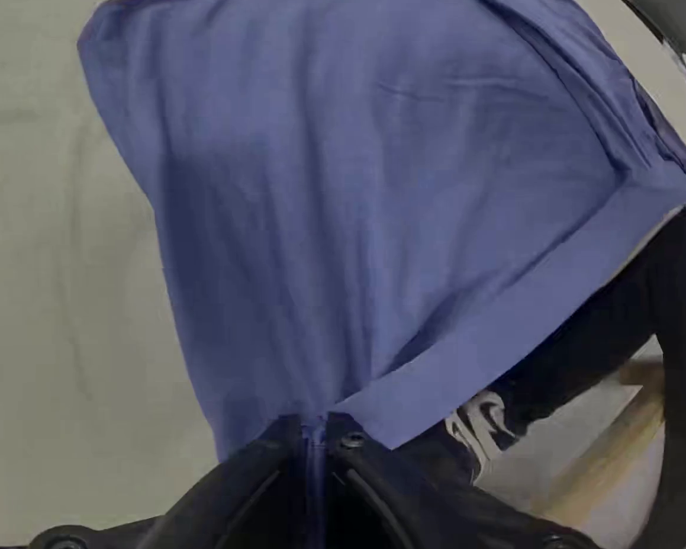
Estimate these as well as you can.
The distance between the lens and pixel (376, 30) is 175 mm.
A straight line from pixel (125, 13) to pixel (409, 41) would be 217 mm long.
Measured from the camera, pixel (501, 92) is 187 mm away.
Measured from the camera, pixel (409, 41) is 176 mm away.
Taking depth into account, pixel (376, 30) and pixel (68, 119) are 223 mm apart.
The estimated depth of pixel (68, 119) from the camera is 170 mm.
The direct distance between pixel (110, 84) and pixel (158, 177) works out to 100 mm.
